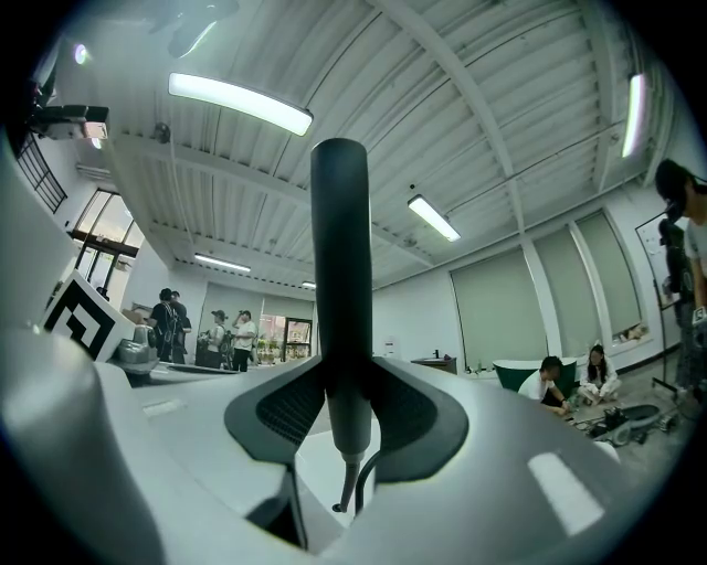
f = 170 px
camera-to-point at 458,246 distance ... 11.5 ft
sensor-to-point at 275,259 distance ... 12.6 ft
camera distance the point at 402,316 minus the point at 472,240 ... 4.7 ft
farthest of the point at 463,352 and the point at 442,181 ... the point at 463,352
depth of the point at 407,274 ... 15.1 ft
